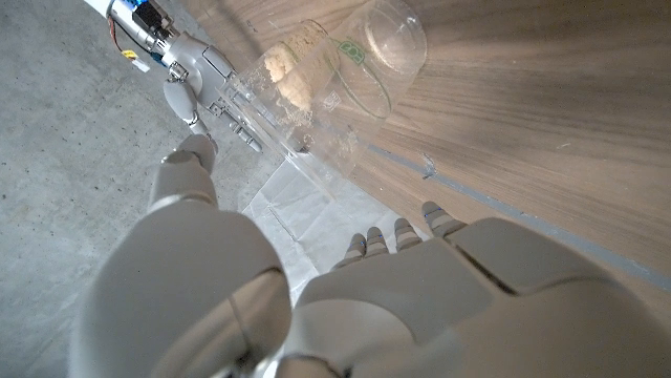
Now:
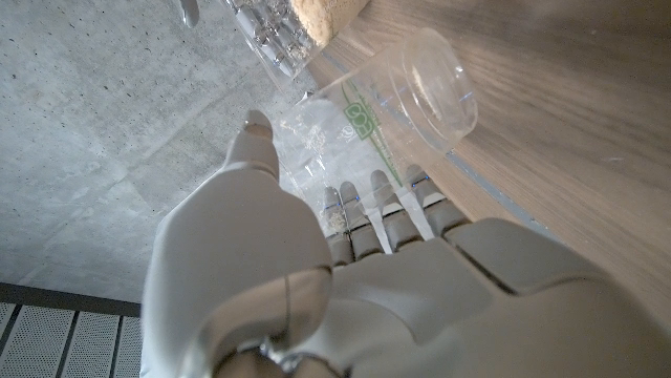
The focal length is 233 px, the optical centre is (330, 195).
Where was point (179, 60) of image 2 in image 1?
[167, 148]
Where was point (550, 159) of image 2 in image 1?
[518, 157]
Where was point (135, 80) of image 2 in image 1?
[125, 175]
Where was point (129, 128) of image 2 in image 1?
[120, 222]
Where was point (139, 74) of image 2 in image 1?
[129, 168]
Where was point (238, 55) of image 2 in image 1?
[222, 133]
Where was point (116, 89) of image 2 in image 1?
[107, 187]
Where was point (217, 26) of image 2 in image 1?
[200, 113]
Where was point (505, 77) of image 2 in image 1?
[463, 103]
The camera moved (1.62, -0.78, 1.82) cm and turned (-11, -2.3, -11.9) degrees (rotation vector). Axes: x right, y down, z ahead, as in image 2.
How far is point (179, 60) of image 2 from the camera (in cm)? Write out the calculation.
Match in image 1: (167, 148)
Lens distortion: small, but non-square pixels can throw off triangulation
Estimated depth ≈ 77.2 cm
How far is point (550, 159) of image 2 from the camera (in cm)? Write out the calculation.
Match in image 1: (518, 157)
Lens distortion: small
Without the rotation = (518, 157) rotated by (11, 2.3, 11.9) degrees = (550, 152)
Parallax in y = 152 - 159 = -7 px, too small to triangulate
Estimated depth ≈ 15.3 cm
